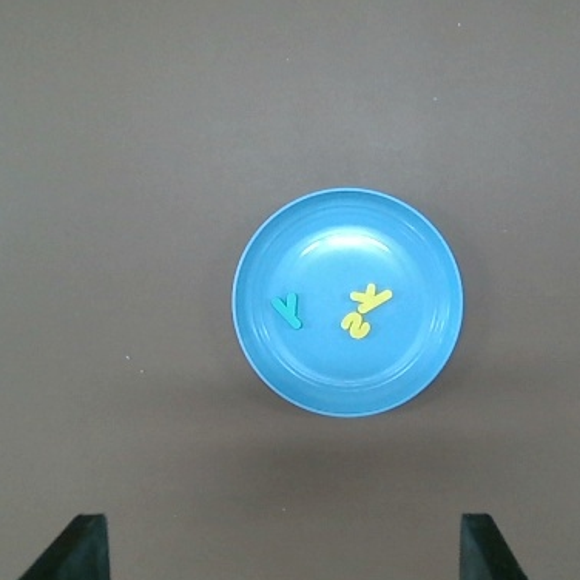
The blue plate has a width of 0.196 m.
The blue plate lies at roughly 0.530 m from the camera.
